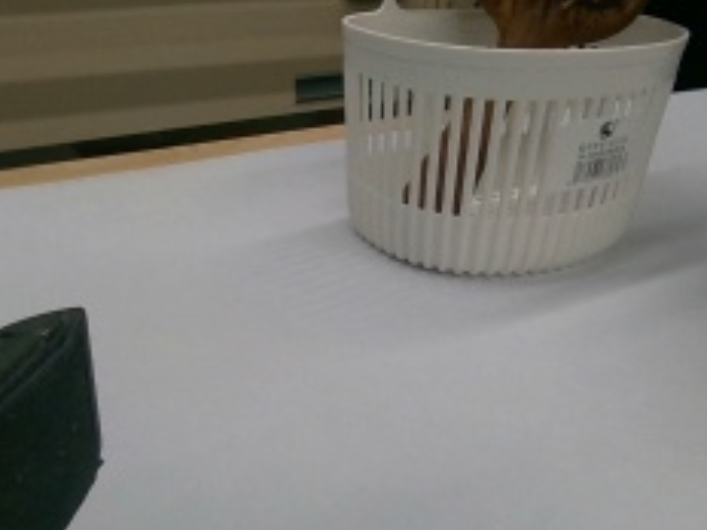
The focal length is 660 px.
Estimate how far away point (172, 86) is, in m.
1.425
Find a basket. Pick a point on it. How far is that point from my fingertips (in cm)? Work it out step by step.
Where the fingertips would meet: at (389, 336), depth ~ 11.4 cm
Basket: at (501, 135), depth ~ 26.3 cm
Ahead = object depth - fingertip depth = 26.3 - 11.4 = 14.9 cm
Right of the fingertips ~ 5.7 cm
Down from the fingertips ~ -7.0 cm
Total distance = sqrt(ahead**2 + right**2 + down**2) = sqrt(14.9**2 + 5.7**2 + (-7.0)**2) = 17.4 cm
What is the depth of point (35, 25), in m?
1.237
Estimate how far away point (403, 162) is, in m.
0.284
